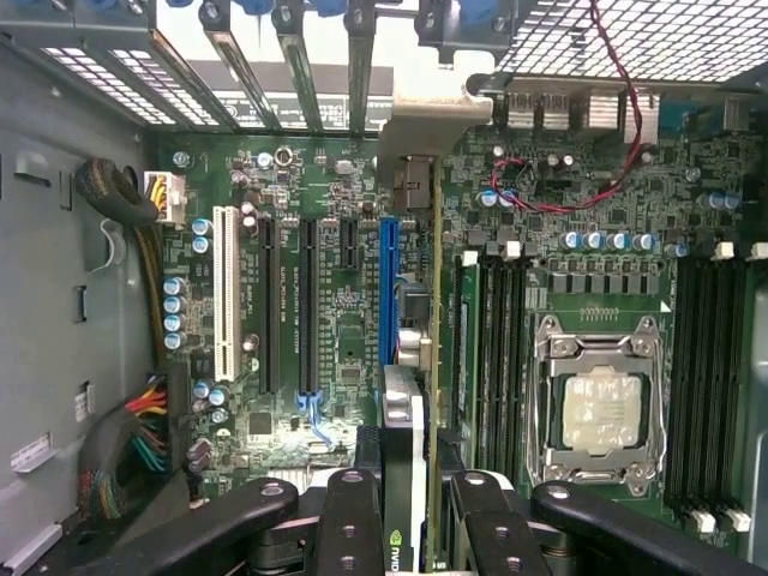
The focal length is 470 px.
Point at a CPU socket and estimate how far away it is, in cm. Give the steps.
Pixel: (595, 414)
Endpoints: (595, 482), (597, 333)
Size in the image = sqrt((597 - 595)^2 + (482 - 333)^2) = 149 px
Real size ≈ 8.3 cm
Depth = focal length * real size / size in the image = 470 * 8.3 / 149 = 26.2 cm
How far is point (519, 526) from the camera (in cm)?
8.6
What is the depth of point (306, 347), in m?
0.246
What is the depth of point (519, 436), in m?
0.256
